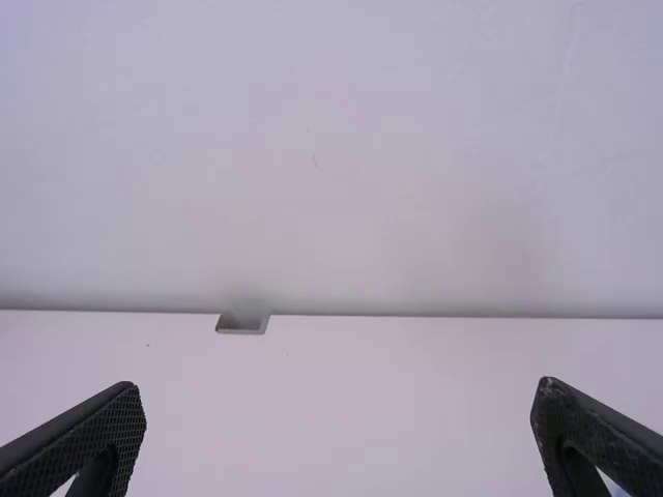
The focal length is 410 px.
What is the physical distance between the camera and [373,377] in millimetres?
430

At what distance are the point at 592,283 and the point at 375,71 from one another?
32.9 cm

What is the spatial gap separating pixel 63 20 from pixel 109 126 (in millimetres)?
95

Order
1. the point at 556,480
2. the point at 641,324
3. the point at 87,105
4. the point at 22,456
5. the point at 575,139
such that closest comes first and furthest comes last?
the point at 22,456
the point at 556,480
the point at 575,139
the point at 87,105
the point at 641,324

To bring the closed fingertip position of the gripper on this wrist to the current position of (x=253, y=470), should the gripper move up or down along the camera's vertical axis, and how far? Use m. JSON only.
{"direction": "down", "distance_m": 0.164}

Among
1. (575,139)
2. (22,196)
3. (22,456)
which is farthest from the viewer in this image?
(22,196)

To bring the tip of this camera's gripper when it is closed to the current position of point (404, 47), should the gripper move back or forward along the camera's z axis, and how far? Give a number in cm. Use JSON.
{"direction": "forward", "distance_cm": 23.4}

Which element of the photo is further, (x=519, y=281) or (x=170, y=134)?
(x=519, y=281)

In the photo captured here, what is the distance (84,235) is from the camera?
0.50m

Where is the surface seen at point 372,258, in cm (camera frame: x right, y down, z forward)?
(4.5, 0.6, 46.5)

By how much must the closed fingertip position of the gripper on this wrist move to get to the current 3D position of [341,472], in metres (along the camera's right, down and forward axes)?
(0.007, 0.160, 0.264)

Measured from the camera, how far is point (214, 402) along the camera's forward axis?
1.402 feet

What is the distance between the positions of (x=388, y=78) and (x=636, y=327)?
37.8 cm

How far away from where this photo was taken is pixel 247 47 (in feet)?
1.13

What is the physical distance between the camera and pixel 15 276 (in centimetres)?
56.7

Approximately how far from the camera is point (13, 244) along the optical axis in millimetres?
529

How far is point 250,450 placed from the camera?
383 millimetres

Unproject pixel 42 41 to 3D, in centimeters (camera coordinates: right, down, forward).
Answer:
(-26.3, -19.2, 36.6)

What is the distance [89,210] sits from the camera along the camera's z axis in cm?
47.9

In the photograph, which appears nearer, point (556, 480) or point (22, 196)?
point (556, 480)

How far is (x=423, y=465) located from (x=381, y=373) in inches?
3.96

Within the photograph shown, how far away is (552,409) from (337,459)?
325 mm

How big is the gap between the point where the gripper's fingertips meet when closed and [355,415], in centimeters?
33.0

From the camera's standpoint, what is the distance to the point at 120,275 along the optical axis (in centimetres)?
54.0

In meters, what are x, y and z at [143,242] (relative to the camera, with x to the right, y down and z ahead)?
(-0.233, -0.013, 0.498)

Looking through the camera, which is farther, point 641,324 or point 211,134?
point 641,324

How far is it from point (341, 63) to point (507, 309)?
33.4 centimetres
